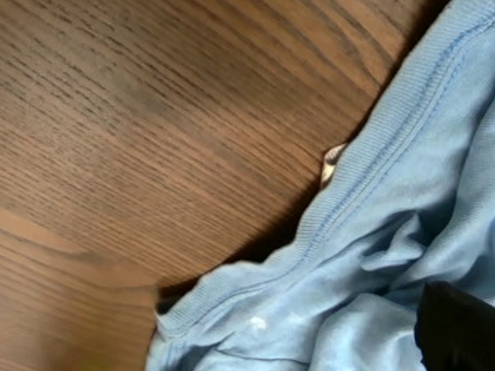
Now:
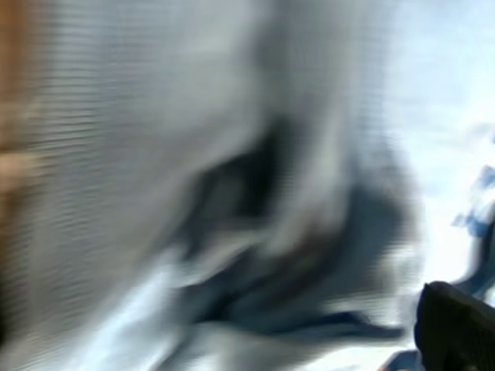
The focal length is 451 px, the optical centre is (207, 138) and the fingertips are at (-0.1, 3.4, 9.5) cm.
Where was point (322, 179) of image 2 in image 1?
[467, 241]
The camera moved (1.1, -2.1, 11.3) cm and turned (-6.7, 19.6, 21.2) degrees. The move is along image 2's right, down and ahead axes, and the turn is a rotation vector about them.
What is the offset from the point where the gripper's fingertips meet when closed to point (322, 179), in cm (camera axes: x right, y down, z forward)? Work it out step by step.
In image 1: (467, 241)
Lens distortion: small
Without the rotation = (467, 241) rotated by (6.7, -19.6, -21.2) degrees = (298, 117)
Disparity in y = 117 - 179 = -62 px
Pixels from centre = 117 - 138 = -21 px
Depth = (focal length × move down - pixels from centre × move ahead) / disparity = (451 × (-2.1) - (-21) × 11.3) / (-62) = (-947.1 - (-237.3)) / (-62) = -709.8 / (-62) = 11.4 cm
Right of the camera = (x - centre x) × depth / focal length = (322 - 207) × 11.4 / 451 = 2.9 cm
Down from the camera = (y - centre y) × depth / focal length = (179 - 138) × 11.4 / 451 = 1.0 cm
From the fingertips = (right, down, depth) - fingertips = (2.9, 1.0, 11.4) - (-0.1, 3.4, 9.5) = (3.0, -2.4, 1.9) cm
Between the fingers? no
